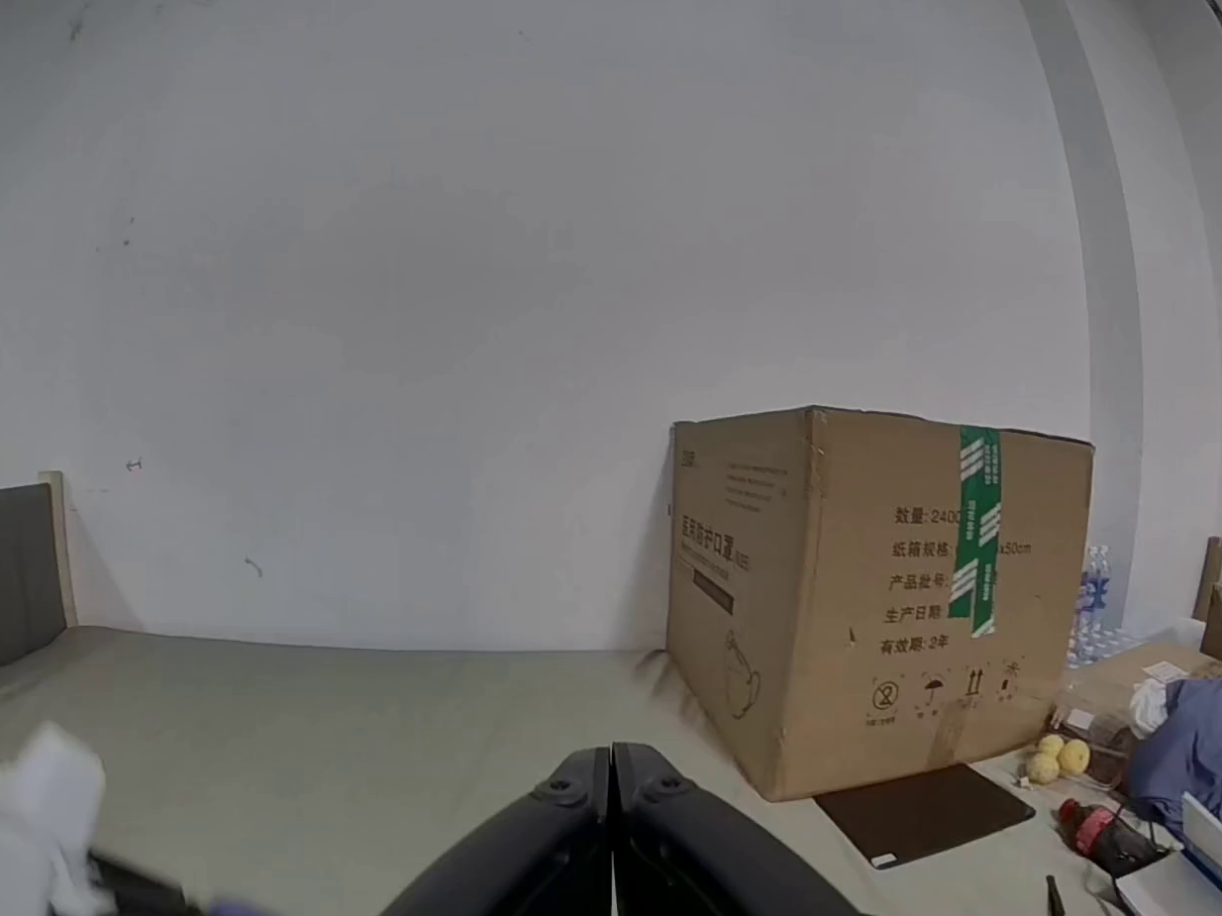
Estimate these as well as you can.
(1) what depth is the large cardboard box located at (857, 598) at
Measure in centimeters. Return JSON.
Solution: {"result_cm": 62.6}
